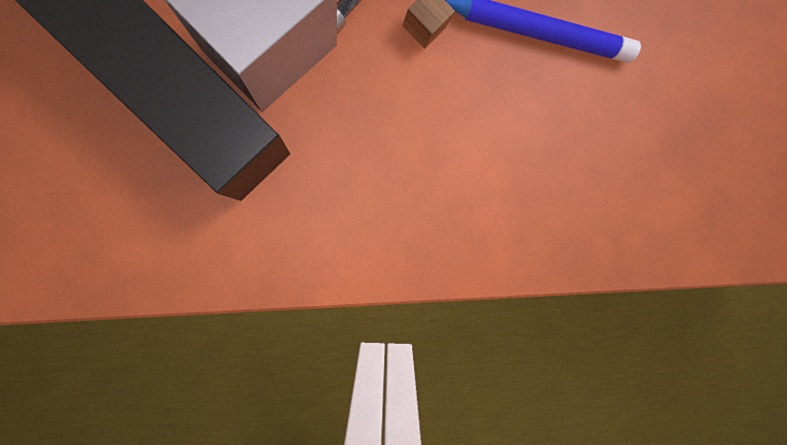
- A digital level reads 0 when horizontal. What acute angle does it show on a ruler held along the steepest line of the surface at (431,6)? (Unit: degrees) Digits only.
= 0
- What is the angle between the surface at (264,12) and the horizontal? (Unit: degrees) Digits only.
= 0
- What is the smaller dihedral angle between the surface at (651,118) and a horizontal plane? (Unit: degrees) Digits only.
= 0
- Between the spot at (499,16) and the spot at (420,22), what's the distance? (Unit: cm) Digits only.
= 5.5
